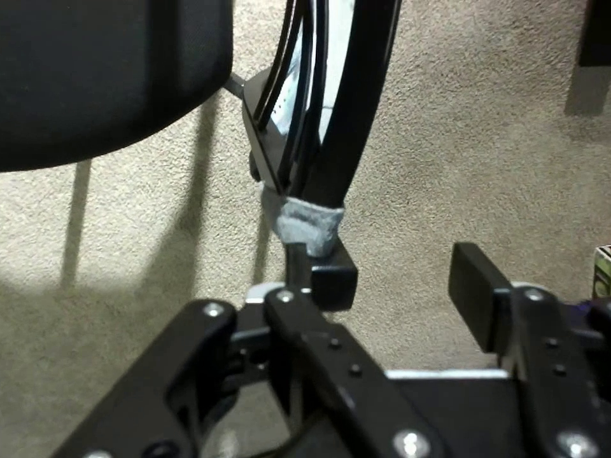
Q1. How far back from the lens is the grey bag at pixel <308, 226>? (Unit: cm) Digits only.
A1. 23.0

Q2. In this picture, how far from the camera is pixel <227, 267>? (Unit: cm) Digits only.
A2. 124.8

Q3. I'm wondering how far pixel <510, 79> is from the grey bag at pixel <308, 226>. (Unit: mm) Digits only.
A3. 998

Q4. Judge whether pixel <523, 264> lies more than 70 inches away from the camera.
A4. Nope

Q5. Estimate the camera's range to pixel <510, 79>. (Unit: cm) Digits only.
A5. 105.2

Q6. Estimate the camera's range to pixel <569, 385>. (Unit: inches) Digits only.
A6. 3.3

